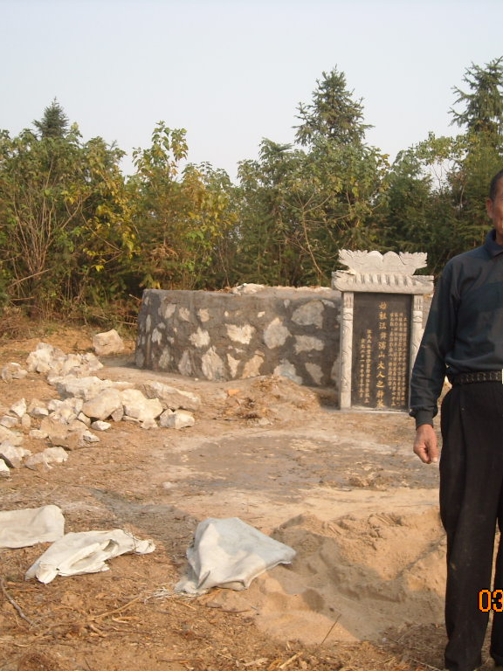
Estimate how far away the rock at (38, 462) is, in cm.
543.0
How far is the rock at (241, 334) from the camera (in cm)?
790.0
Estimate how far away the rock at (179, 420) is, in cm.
707.1
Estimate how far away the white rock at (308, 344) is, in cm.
895.0
